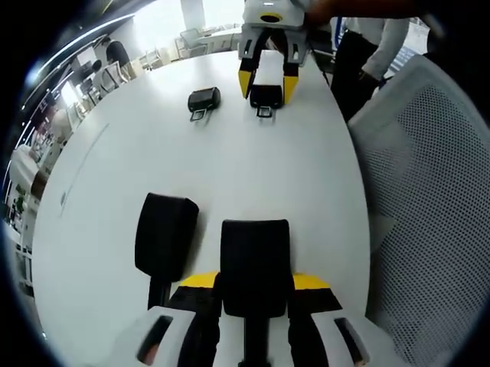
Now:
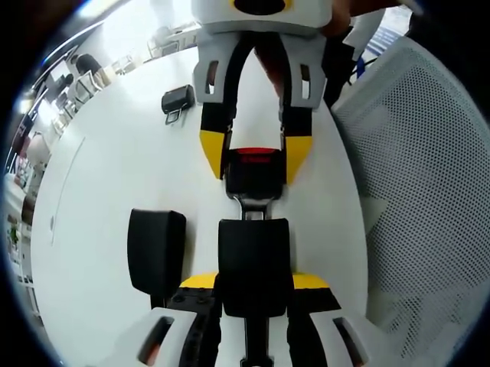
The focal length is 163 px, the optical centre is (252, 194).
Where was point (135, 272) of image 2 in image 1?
[141, 254]
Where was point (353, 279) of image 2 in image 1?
[351, 289]
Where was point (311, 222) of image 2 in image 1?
[317, 228]
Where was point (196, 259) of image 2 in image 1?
[202, 249]
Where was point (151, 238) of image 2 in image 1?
[162, 222]
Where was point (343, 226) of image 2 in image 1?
[347, 236]
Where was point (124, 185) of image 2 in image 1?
[143, 172]
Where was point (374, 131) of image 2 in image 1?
[386, 148]
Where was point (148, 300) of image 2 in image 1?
[148, 281]
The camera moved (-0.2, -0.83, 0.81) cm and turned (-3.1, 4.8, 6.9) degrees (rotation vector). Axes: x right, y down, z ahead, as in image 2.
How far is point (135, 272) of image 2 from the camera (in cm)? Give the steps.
In image 1: (141, 254)
Lens distortion: too large to triangulate
Estimated depth ≈ 10.0 cm
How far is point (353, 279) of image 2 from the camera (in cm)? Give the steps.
In image 1: (351, 289)
Lens distortion: too large to triangulate
Estimated depth ≈ 11.4 cm
